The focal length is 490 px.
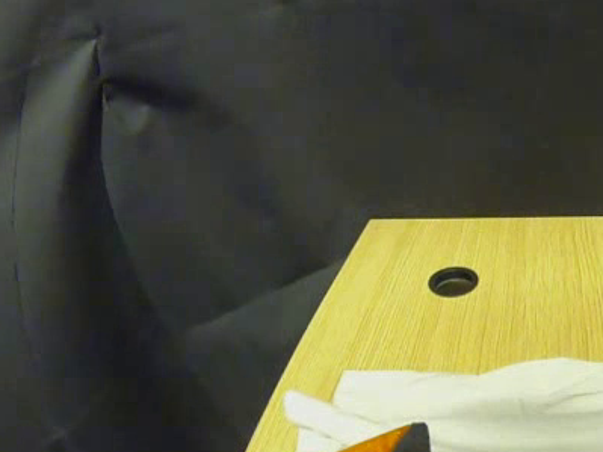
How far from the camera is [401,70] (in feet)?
1.589

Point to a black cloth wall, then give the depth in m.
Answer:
(549, 85), 0.430 m

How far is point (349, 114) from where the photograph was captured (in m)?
0.541

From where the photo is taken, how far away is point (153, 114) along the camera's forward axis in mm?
552

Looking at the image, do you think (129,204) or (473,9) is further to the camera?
(129,204)

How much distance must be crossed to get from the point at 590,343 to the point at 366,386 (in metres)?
0.200

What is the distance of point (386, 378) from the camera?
1.270 feet

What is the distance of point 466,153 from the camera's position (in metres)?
0.523

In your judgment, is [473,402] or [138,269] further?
[138,269]

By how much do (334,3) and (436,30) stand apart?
0.113 m

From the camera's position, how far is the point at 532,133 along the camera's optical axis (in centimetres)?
47.4

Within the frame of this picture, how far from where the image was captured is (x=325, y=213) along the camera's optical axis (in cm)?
63.3

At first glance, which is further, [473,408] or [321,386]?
[321,386]

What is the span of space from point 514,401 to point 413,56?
38.7 cm

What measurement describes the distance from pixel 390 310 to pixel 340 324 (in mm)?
54

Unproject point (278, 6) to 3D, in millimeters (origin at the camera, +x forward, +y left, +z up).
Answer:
(479, 49, 256)

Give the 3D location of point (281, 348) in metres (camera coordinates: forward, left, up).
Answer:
(0.670, 0.037, -0.189)

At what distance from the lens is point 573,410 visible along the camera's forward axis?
0.945 feet
